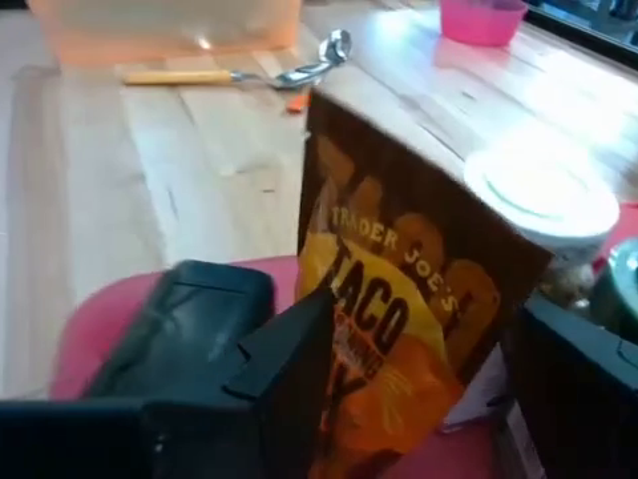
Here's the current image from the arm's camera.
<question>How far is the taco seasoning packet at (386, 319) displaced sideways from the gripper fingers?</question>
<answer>1.0 cm to the left</answer>
